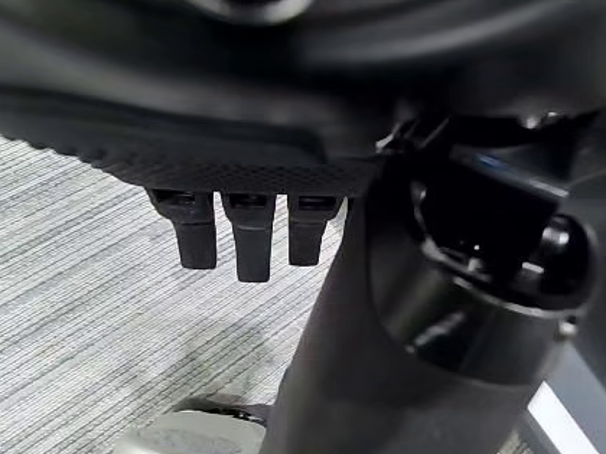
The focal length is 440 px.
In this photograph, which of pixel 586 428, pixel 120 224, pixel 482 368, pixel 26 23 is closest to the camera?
pixel 26 23

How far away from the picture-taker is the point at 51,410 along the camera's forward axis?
54.7 centimetres

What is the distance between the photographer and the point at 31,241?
23.87 inches

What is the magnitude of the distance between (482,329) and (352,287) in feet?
0.084

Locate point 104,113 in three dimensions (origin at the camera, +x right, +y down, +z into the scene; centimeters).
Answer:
(-2.6, -1.5, 6.1)

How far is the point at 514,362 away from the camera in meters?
0.076

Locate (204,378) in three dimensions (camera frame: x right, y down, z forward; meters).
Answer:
(-0.139, 0.213, 0.599)

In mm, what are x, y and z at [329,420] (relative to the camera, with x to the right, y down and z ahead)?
(6, 44, 95)

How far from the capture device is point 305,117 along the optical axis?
62 mm

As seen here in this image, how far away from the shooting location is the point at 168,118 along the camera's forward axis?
6.1 centimetres

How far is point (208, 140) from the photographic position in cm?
6.6

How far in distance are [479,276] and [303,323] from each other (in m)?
0.593

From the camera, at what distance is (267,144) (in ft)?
0.219

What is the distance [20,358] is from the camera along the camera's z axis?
55.8 centimetres

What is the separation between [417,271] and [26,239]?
26.08 inches

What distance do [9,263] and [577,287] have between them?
68.0cm

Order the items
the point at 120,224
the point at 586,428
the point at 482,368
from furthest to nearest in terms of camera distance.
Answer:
1. the point at 120,224
2. the point at 586,428
3. the point at 482,368

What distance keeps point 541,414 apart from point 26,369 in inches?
26.25

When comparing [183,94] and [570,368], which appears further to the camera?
[570,368]

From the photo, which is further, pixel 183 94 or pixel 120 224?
pixel 120 224

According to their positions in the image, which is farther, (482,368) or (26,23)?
(482,368)

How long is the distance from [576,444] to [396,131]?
62.8 cm

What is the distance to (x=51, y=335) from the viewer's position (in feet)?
1.884
